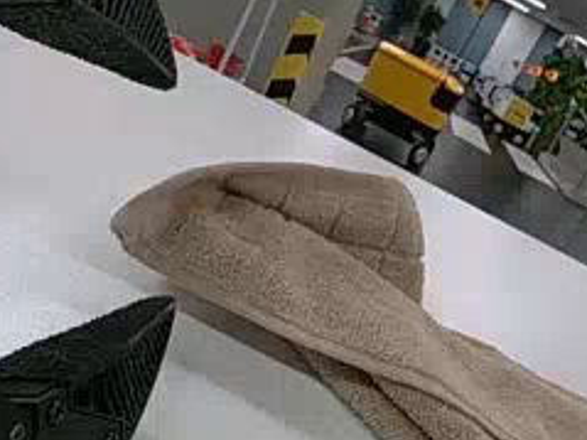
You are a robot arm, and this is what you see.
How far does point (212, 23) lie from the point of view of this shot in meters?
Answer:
2.04m.
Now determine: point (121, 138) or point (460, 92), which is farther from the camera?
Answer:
Point (460, 92).
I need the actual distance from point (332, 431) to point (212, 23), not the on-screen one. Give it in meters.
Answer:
2.02m.
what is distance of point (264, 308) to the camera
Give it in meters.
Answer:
0.23m.
